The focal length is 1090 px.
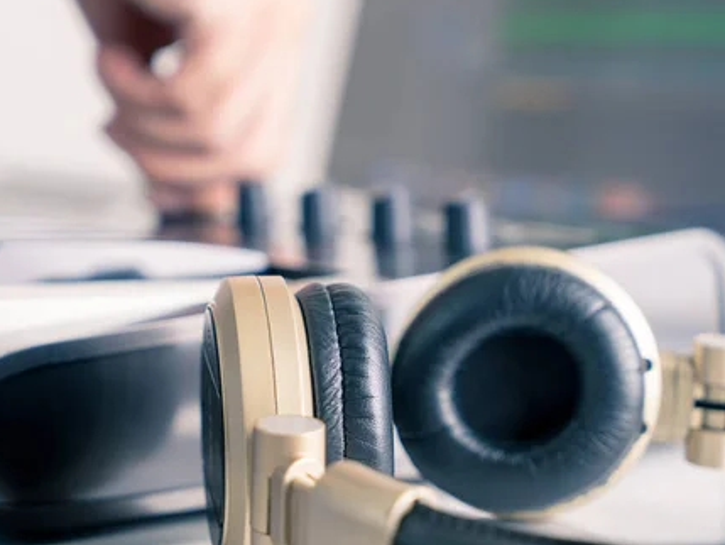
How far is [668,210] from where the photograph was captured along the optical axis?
2.92ft

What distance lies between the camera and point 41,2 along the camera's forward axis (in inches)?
69.1

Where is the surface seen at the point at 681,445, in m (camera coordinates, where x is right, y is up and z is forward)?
(0.16, -0.09, 0.56)

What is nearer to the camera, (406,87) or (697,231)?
(697,231)

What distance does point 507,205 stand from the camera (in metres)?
0.89

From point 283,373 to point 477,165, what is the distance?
4.82 feet

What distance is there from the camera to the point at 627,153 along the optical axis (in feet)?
5.13

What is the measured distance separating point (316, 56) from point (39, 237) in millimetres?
1465

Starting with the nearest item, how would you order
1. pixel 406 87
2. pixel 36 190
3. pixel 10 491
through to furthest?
1. pixel 10 491
2. pixel 36 190
3. pixel 406 87

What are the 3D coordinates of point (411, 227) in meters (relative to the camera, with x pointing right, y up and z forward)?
(0.03, 0.03, 0.67)

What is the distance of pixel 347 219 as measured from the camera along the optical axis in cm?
79

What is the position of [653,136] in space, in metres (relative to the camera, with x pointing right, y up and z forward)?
(0.40, 0.19, 1.53)

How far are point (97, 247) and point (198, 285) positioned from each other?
76 mm

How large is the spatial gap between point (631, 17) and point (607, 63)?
2.8 inches

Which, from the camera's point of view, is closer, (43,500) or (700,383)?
(43,500)

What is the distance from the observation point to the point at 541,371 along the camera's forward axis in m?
0.42

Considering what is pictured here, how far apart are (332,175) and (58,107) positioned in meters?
0.50

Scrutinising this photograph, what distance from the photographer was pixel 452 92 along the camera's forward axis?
71.2 inches

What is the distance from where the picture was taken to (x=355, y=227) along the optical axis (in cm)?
74

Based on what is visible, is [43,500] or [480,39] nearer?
[43,500]

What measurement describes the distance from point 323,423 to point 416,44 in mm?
1603

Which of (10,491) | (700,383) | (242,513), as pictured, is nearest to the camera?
(242,513)

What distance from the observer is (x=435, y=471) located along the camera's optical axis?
1.32 ft
